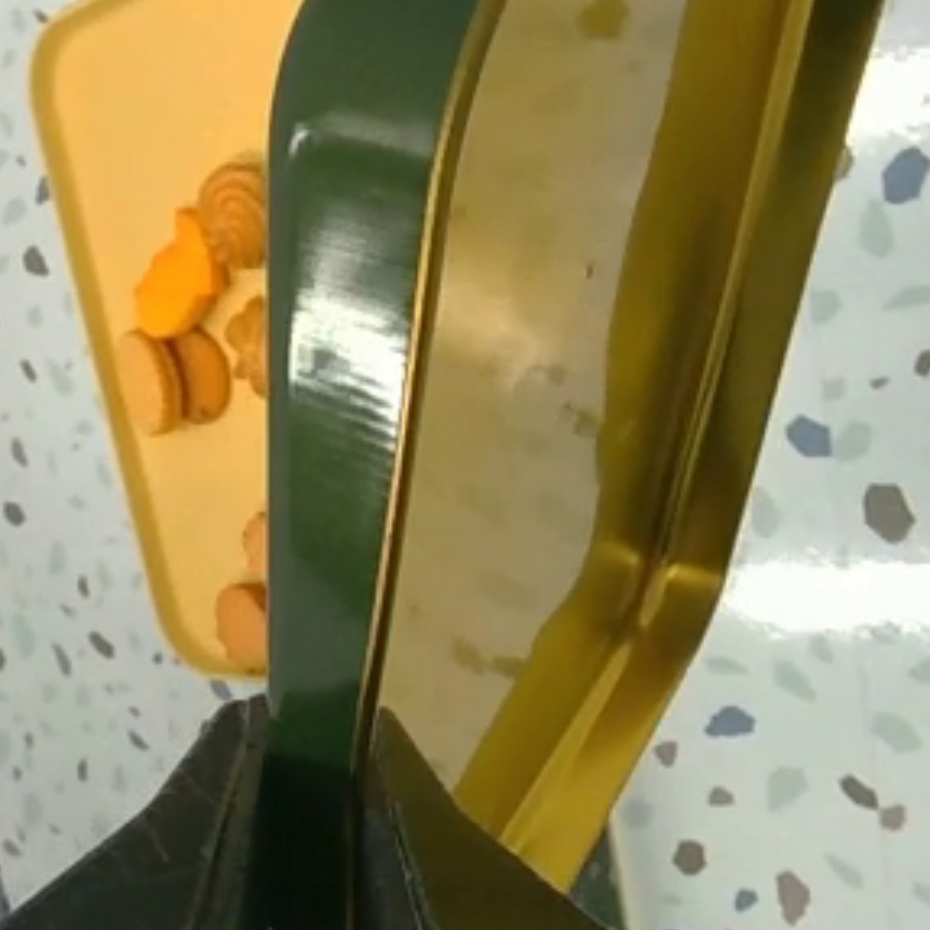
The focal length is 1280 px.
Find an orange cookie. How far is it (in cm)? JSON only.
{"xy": [150, 383], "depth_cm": 56.8}
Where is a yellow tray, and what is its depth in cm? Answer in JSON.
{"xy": [157, 69], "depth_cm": 53.4}
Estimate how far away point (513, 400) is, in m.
0.18
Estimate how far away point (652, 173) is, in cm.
19.3
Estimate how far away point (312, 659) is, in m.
0.12
